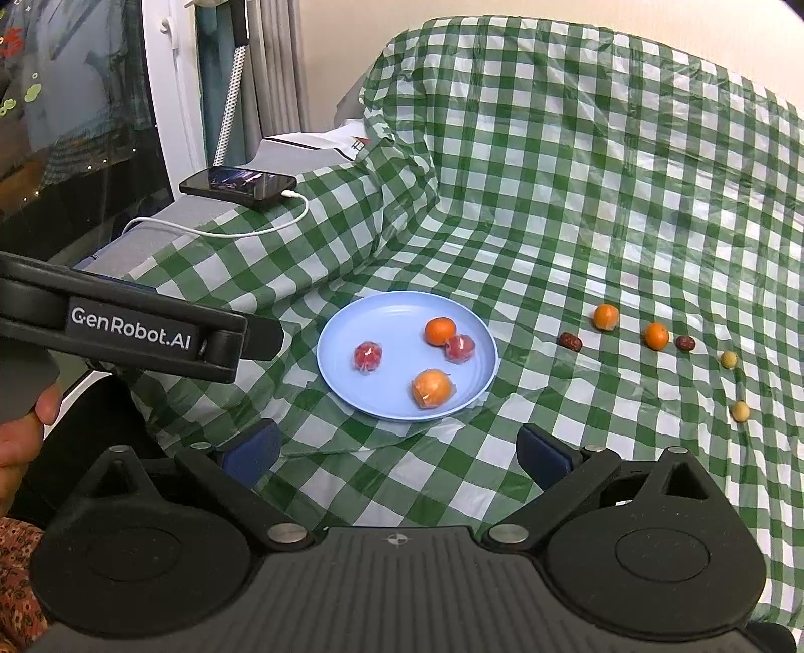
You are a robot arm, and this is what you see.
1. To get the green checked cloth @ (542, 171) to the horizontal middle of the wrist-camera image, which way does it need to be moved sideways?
left
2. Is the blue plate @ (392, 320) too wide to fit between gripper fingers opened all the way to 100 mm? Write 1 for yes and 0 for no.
1
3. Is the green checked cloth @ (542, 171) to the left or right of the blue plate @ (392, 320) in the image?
right
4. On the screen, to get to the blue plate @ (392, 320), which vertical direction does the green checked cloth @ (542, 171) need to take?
down
